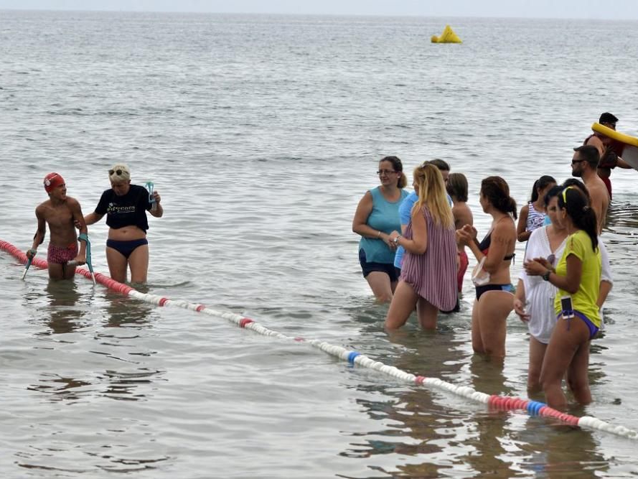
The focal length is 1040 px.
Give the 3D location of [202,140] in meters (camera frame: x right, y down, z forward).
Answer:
(-3.35, -2.84, 29.82)

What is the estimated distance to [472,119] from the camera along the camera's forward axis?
38351mm

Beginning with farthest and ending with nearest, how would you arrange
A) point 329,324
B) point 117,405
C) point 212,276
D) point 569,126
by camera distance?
1. point 569,126
2. point 212,276
3. point 329,324
4. point 117,405

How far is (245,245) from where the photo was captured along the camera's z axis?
15387 millimetres

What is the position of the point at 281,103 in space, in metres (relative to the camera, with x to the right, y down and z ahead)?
(-1.59, -5.80, 44.21)

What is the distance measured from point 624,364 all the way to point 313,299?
3.97m

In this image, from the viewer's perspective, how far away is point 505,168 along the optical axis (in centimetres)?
2463

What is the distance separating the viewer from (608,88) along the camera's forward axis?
189 feet

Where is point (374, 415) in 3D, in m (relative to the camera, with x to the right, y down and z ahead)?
(0.42, 1.32, 7.80)

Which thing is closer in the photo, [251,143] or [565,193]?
[565,193]

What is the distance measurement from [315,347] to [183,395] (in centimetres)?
176

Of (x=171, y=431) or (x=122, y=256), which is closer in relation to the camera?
(x=171, y=431)

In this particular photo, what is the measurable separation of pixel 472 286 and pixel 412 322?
246 centimetres

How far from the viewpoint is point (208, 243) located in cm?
1553

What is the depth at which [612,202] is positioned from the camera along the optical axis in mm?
19726

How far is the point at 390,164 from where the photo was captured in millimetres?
9681

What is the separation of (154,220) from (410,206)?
899cm

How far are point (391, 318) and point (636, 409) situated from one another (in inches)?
89.8

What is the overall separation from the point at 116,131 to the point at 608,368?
24605mm

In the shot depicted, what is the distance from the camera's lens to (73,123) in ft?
111

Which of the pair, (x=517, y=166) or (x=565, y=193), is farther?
(x=517, y=166)

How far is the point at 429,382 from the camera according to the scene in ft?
27.8

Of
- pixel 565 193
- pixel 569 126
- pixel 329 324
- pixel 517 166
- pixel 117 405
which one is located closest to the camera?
pixel 565 193
